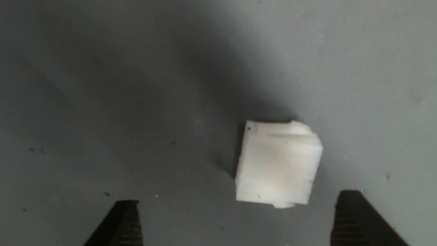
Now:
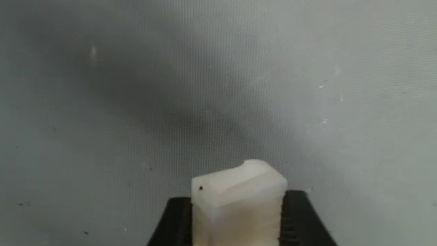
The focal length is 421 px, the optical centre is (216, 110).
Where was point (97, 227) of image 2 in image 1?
[120, 187]
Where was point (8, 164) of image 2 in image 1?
[21, 93]
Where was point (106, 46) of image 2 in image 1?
out of view
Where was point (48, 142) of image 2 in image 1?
[78, 72]
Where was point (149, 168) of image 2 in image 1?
[199, 124]
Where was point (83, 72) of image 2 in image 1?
out of view
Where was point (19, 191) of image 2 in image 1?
[30, 130]
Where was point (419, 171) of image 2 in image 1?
out of view
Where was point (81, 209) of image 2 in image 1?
[104, 162]
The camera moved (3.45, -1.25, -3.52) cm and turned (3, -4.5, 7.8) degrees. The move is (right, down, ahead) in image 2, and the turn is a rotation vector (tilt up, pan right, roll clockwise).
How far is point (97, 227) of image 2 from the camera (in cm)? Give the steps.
Same point in image 1: (120, 187)
Lens distortion: small
With the camera's turn undone = (120, 187) rotated by (-3, 4.5, -7.8) degrees = (166, 219)
Disparity in x = 166 - 97 = 69 px
Pixels from centre = 166 - 216 = -50 px
Depth = (focal length * move right - pixels from centre * move ahead) / disparity = (421 * 3.45 - (-50) * (-3.52)) / 69 = (1452.45 - 176) / 69 = 1276.45 / 69 = 18.5 cm
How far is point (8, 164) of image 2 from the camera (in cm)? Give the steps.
Same point in image 1: (21, 93)
Lens distortion: small
With the camera's turn undone = (21, 93) rotated by (-3, 4.5, -7.8) degrees = (61, 139)
Disparity in x = 61 - 8 = 53 px
Pixels from centre = 61 - 216 = -155 px
Depth = (focal length * move right - pixels from centre * move ahead) / disparity = (421 * 3.45 - (-155) * (-3.52)) / 53 = (1452.45 - 545.6) / 53 = 906.85 / 53 = 17.1 cm
